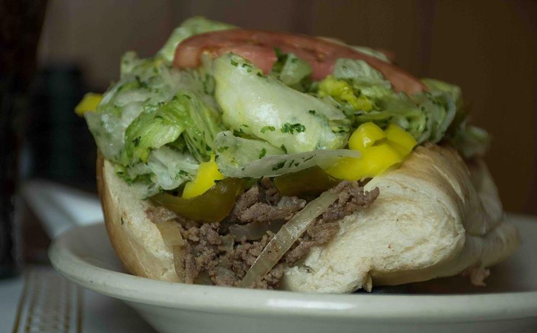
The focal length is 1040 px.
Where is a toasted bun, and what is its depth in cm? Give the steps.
Location: (369, 239)
Endpoints: (110, 239), (510, 225)
Size in pixels = sqrt((510 - 110)**2 + (239 - 225)**2) = 400 px
Physical size ~ 10.6 cm
Depth = focal length * physical size / size in pixels = 1040 * 10.6 / 400 = 27.6 cm
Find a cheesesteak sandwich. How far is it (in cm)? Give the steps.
Location: (290, 165)
Endpoints: (92, 132), (499, 202)
Size in pixels = sqrt((499 - 92)**2 + (202 - 132)**2) = 413 px
Physical size ~ 11.2 cm
Depth = focal length * physical size / size in pixels = 1040 * 11.2 / 413 = 28.2 cm
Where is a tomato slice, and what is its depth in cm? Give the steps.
Location: (288, 45)
Endpoints: (178, 45), (424, 85)
Size in pixels = sqrt((424 - 178)**2 + (85 - 45)**2) = 249 px
Physical size ~ 7.5 cm
Depth = focal length * physical size / size in pixels = 1040 * 7.5 / 249 = 31.3 cm
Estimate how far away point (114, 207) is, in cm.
29.6
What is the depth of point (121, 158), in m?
0.298
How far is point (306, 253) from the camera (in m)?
0.274
